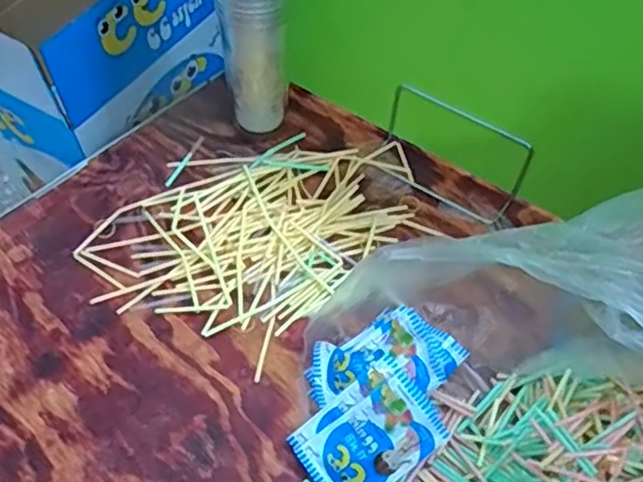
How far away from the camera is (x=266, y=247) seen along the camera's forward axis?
0.611m

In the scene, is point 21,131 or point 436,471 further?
point 21,131

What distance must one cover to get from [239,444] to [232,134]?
343 millimetres

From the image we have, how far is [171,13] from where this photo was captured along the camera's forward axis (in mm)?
754

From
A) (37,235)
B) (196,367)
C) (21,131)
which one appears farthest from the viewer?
(21,131)

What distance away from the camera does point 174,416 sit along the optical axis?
1.722 feet

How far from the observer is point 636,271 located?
1.098ft

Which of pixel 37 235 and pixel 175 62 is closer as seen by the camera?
pixel 37 235

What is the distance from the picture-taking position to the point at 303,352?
0.547 metres

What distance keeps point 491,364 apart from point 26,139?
2.008ft

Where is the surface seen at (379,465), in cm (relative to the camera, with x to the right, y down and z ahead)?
(4.5, 17.1, 48.6)

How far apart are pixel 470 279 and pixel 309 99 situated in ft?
0.955

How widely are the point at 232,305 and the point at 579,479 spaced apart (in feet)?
1.028

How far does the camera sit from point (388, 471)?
1.593 ft

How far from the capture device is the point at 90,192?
660mm

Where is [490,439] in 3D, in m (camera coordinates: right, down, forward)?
(0.132, 0.155, 0.498)

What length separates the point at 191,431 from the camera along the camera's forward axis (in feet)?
1.690

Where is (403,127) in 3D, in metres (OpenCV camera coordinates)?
(0.087, -0.119, 0.691)

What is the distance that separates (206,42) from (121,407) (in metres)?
0.499

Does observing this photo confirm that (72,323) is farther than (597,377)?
Yes

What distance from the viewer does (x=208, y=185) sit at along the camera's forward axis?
65.7 cm

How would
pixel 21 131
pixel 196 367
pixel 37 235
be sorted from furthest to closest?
pixel 21 131 > pixel 37 235 > pixel 196 367

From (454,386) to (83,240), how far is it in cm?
37.0
